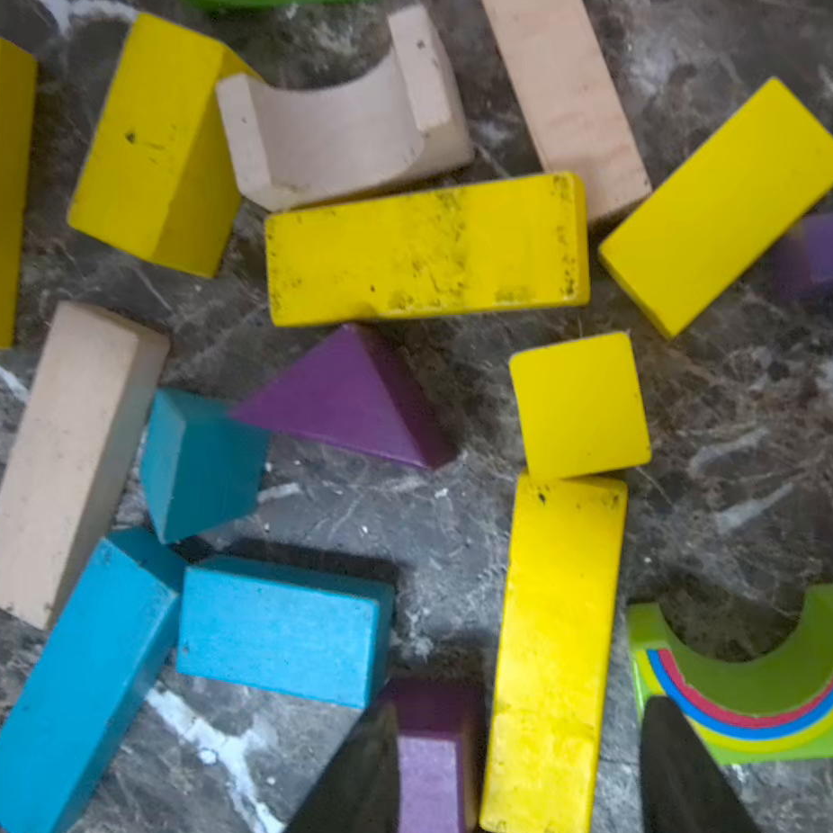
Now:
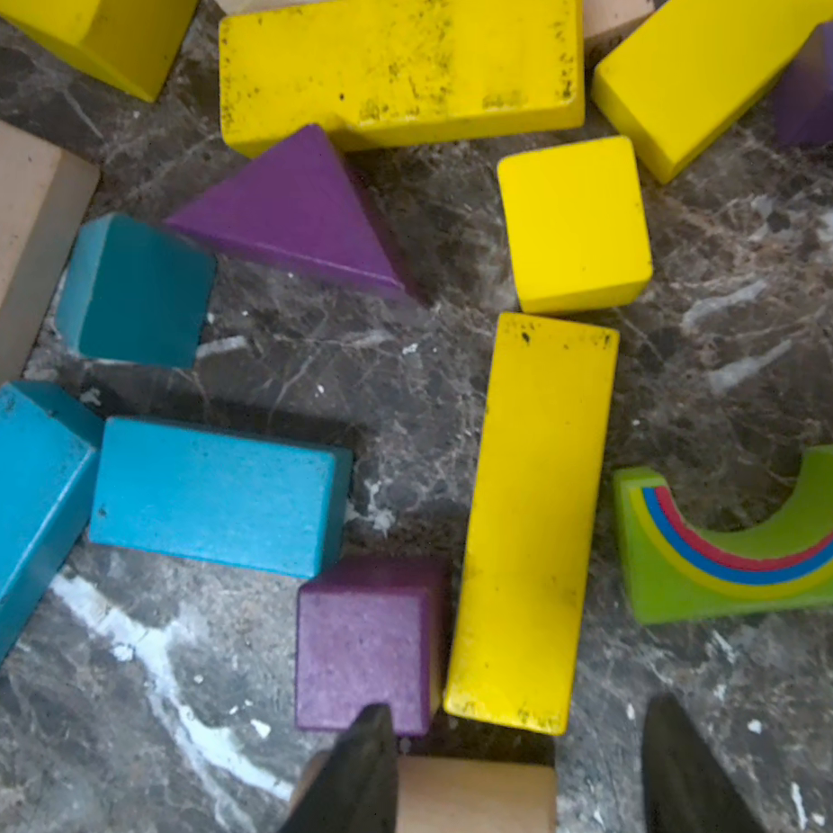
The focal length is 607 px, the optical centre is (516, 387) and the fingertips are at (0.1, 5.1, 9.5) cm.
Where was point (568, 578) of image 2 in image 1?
[586, 713]
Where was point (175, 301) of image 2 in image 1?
[239, 465]
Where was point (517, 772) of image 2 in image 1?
out of view
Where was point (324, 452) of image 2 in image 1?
[369, 598]
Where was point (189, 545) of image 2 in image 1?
[259, 677]
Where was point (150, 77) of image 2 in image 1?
[208, 262]
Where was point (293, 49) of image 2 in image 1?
[329, 246]
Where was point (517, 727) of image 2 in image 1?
out of view
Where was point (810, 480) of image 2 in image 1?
[809, 625]
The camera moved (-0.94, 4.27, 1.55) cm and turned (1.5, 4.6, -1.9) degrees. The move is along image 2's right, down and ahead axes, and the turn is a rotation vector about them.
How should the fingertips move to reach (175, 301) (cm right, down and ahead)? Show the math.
In image 1: (239, 465)
Lens distortion: small
Corrected for the turn = (239, 465) rotated by (-1.5, -4.6, 1.9) degrees = (174, 474)
Shift in y = 474 − 301 = 173 px
Pixels from centre = 474 − 387 = 87 px
Depth = (focal length × move down − pixels from centre × move ahead) / shift = (607 × 4.27 − 87 × 1.55) / 173 = (2591.89 − 134.85) / 173 = 2457.04 / 173 = 14.2 cm
Right of the camera = (x − centre x) × depth / focal length = (175 − 516) × 14.2 / 607 = -8.0 cm
Down from the camera = (y − centre y) × depth / focal length = (301 − 387) × 14.2 / 607 = -2.0 cm
Offset = (right, down, depth) − fingertips = (-8.0, -2.0, 14.2) − (0.1, 5.1, 9.5) = (-8.1, -7.1, 4.7) cm
Would closing now pinch that exact spot? no
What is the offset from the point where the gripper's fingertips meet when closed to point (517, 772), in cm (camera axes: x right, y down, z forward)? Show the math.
In image 1: out of view, so can't triangulate
Depth by eye ≈ 14.3 cm
Right of the camera ≈ 0.0 cm
Down from the camera ≈ 8.5 cm
Offset = (right, down, depth) − fingertips = (0.0, 8.5, 14.3) − (0.1, 5.1, 9.5) = (-0.1, 3.4, 4.8) cm
Would closing now pinch that exact spot? no
